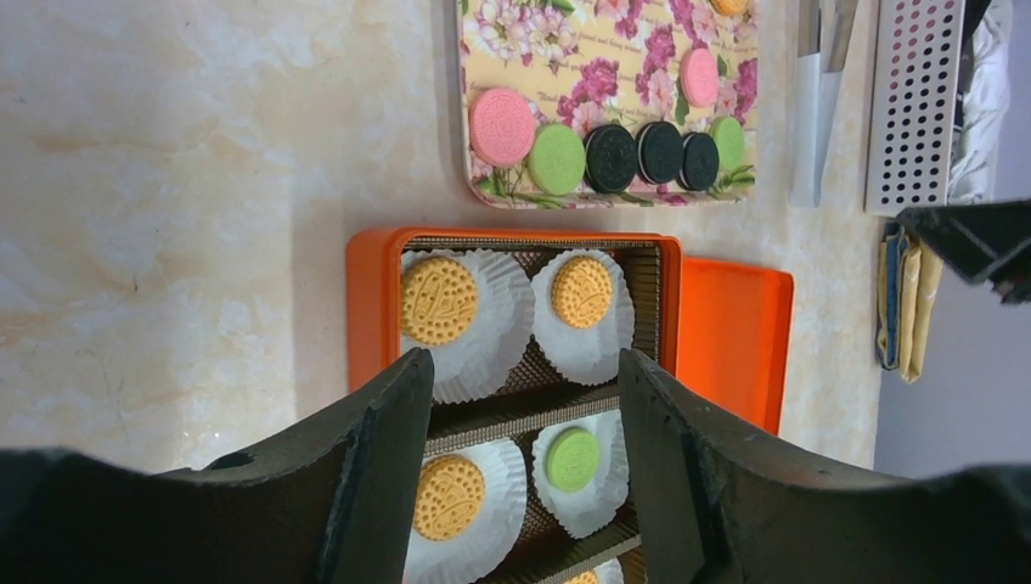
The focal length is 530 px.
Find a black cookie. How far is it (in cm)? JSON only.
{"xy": [610, 140], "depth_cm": 35.4}
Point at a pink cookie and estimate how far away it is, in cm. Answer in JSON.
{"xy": [502, 128], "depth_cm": 30.9}
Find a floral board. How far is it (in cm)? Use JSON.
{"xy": [585, 54], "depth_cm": 34.9}
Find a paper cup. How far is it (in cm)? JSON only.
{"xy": [474, 361], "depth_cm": 31.2}
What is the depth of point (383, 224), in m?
0.281
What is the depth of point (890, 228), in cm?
69.3
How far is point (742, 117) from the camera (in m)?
0.460
